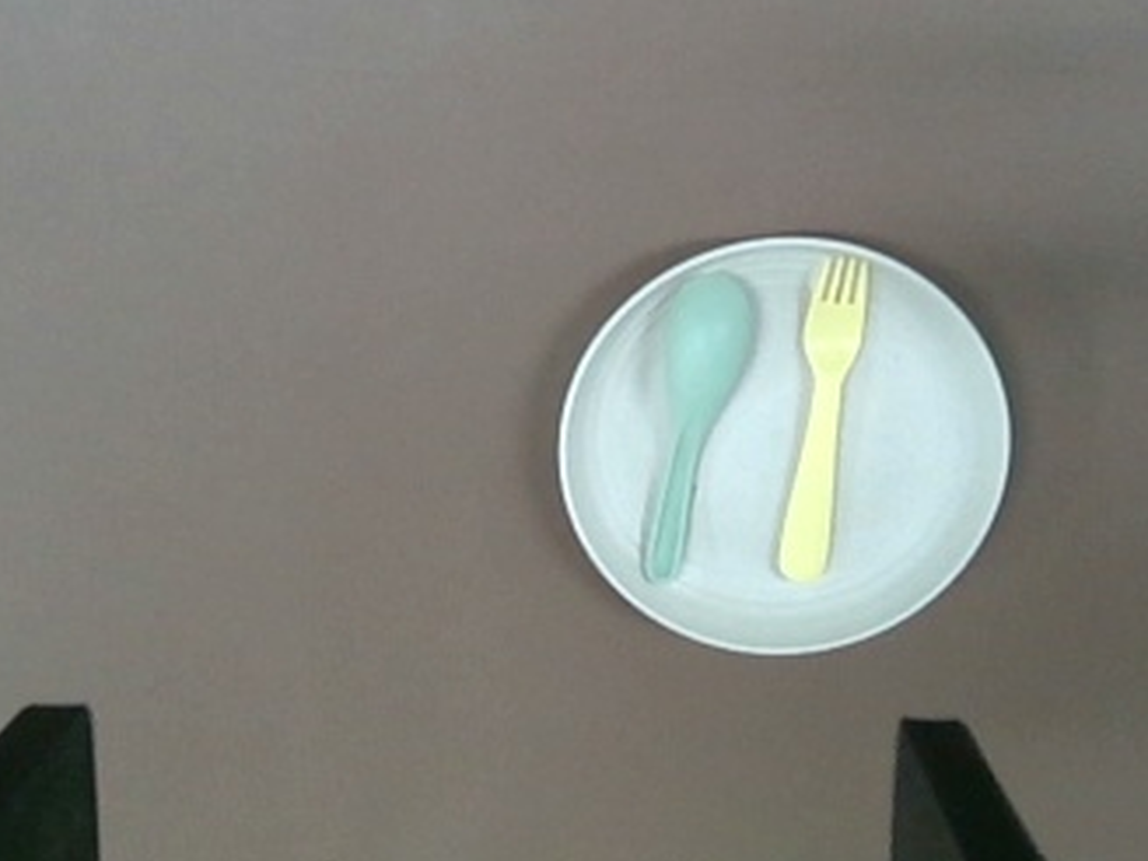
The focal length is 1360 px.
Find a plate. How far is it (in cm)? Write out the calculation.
Pixel: (925, 442)
Edge pixels: (558, 448), (1009, 448)
Size in the image = 1009 - 558 = 451 px
Real size ≈ 20.5 cm
Depth = focal length × real size / size in the image = 1360 × 20.5 / 451 = 61.8 cm
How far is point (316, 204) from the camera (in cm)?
60.1
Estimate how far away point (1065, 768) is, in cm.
66.9
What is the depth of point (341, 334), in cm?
61.7
